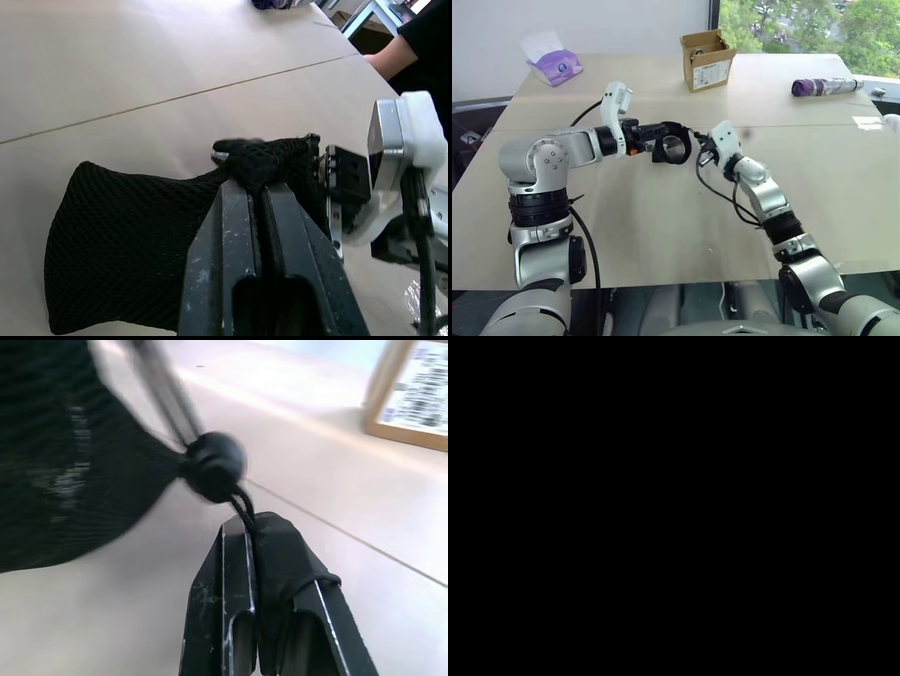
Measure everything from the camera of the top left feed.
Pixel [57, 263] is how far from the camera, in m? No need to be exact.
It's roughly 0.14m from the lens.
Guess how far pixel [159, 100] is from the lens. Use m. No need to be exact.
I'd say 0.26m.
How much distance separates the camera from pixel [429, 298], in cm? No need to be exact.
That's 12cm.
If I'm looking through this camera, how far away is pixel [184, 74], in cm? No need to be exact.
Pixel [184, 74] sits about 30cm away.
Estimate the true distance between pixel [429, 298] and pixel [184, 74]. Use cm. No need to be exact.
Around 26cm, point to point.
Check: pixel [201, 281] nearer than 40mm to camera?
no
